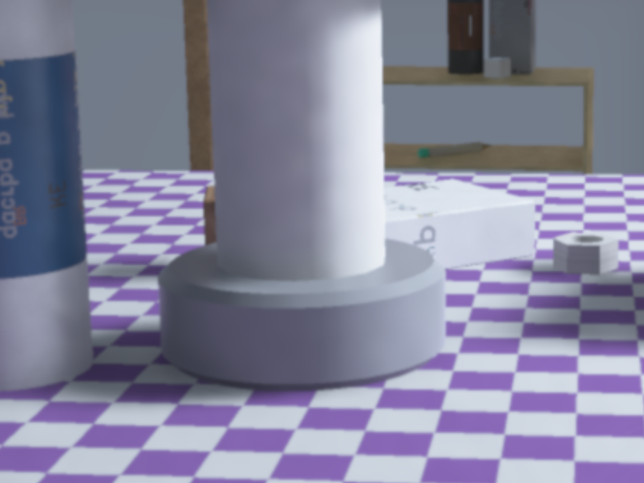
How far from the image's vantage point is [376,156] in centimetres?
56.8

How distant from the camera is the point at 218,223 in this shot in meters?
0.577

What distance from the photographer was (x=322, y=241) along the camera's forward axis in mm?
557

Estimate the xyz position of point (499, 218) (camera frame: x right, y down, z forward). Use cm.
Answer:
(8.2, -1.1, 72.8)

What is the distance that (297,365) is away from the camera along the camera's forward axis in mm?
542

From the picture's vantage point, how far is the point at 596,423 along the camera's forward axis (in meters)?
0.506

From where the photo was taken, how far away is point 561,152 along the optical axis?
2.598 meters

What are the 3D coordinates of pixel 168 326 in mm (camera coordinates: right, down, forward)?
(-55, 30, 570)

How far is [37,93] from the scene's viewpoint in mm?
544

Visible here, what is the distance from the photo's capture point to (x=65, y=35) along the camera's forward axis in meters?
0.554
